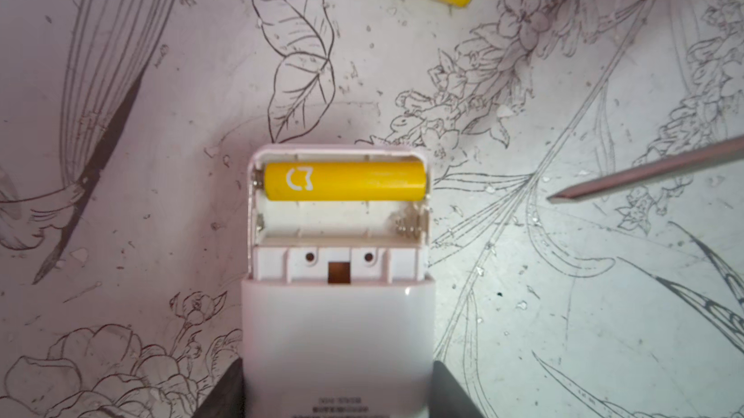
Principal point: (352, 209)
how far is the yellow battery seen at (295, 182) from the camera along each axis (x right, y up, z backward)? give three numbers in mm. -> (-11, 6, -80)
